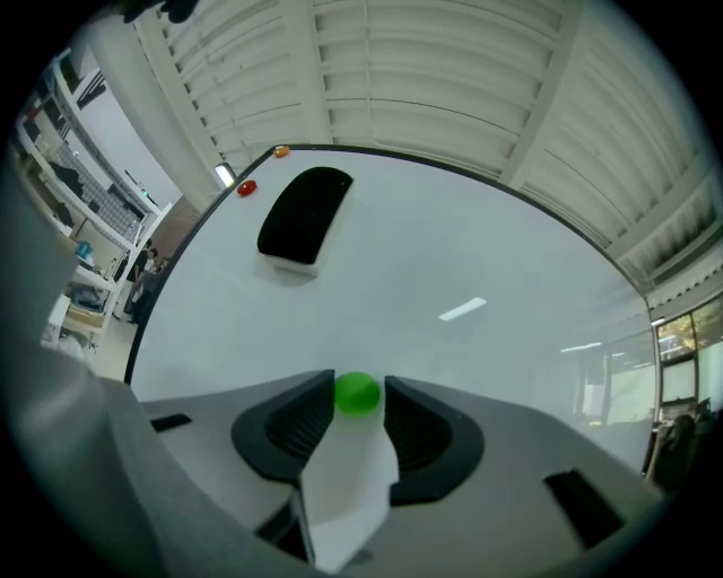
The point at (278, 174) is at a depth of 20.8 centimeters.
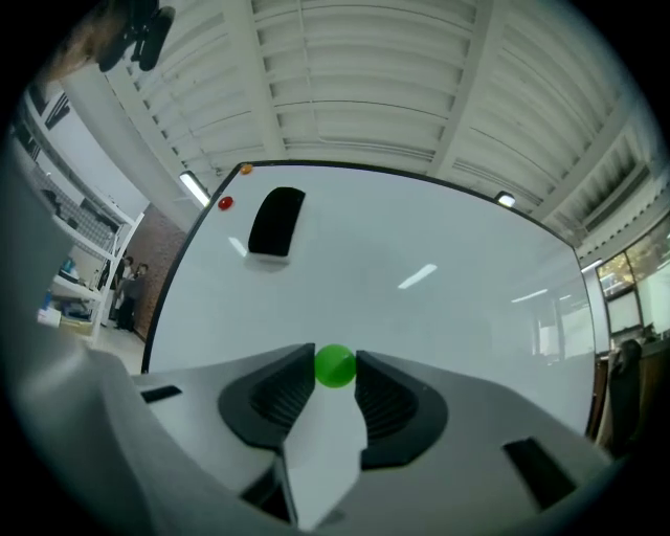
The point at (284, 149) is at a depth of 131.5 centimeters.
